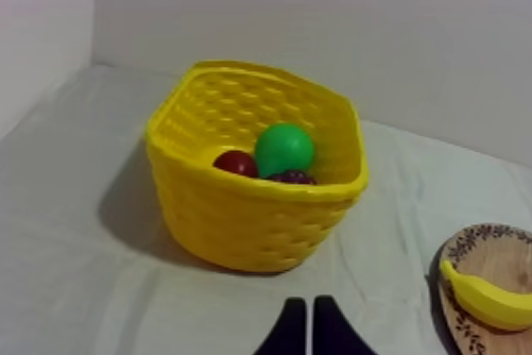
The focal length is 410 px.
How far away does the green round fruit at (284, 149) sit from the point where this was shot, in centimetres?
In this image, the depth of the green round fruit at (284, 149) is roughly 42.5 centimetres.
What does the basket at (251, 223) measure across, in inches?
The real-world width of the basket at (251, 223) is close to 7.1 inches.
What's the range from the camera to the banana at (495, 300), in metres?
The distance from the camera to the banana at (495, 300) is 0.348 metres.
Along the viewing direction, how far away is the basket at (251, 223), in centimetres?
The range from the camera to the basket at (251, 223) is 30.3 centimetres.
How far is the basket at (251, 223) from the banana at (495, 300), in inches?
In the real scene, the basket at (251, 223) and the banana at (495, 300) are separated by 9.3 inches, point to point.
